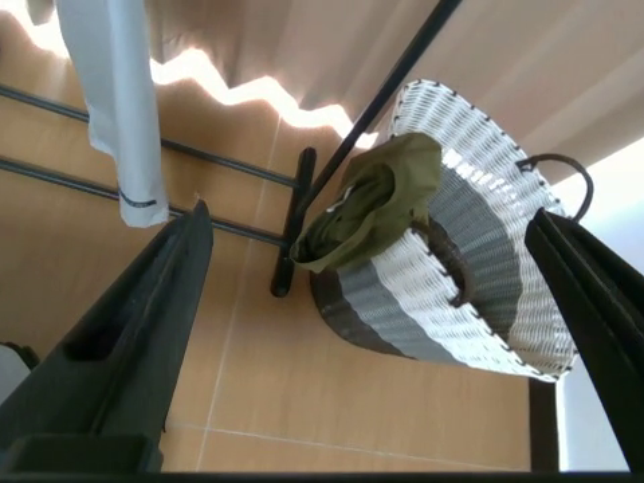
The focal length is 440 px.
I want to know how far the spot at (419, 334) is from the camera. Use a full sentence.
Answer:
The spot at (419, 334) is at a depth of 721 mm.
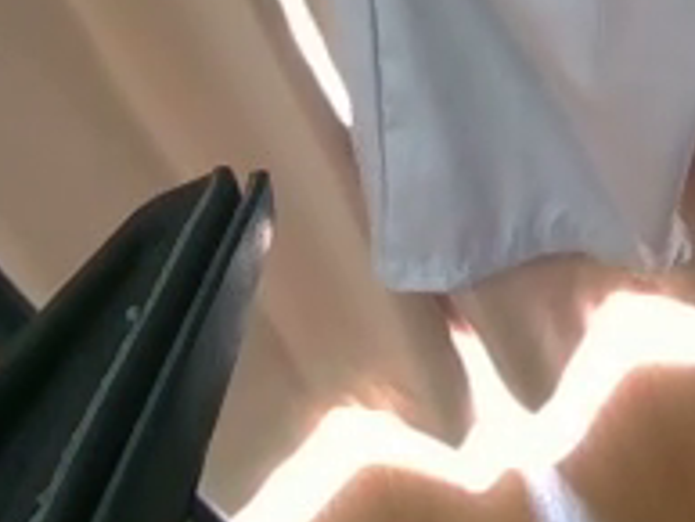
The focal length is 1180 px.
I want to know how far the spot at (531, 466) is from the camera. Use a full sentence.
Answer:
The spot at (531, 466) is at a depth of 963 mm.
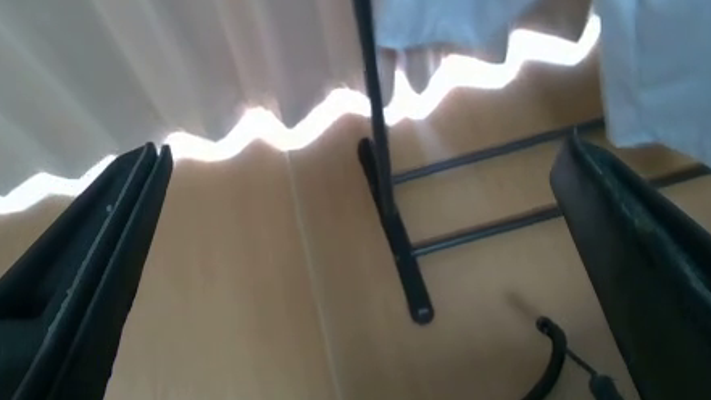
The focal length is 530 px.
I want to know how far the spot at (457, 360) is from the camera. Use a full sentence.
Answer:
The spot at (457, 360) is at a depth of 848 mm.
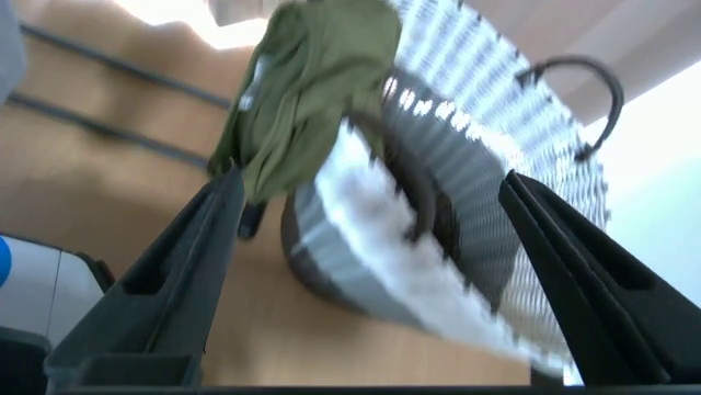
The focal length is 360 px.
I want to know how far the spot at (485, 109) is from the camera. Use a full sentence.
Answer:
The spot at (485, 109) is at a depth of 550 mm.
